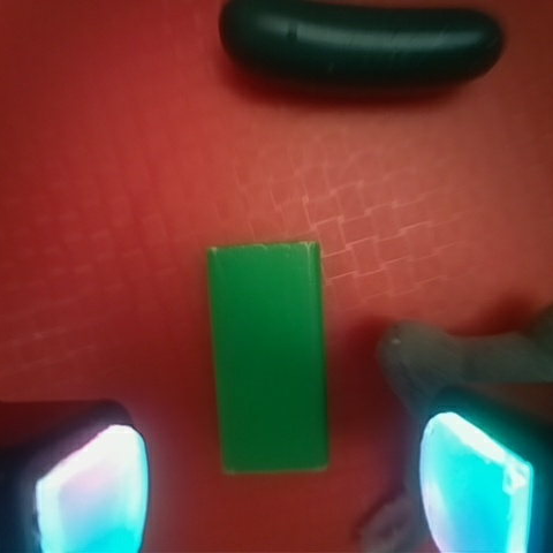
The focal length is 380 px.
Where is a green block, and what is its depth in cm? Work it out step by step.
Position in the image: (265, 287)
Edges: (263, 244), (274, 472)
Apparent size = √((274 - 263)² + (472 - 244)²) = 228 px
Physical size ≈ 6.0 cm
Depth = focal length × physical size / apparent size = 380 × 6.0 / 228 = 10.0 cm
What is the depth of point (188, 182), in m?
0.11
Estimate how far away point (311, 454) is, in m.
0.10
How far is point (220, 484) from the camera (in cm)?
11.6
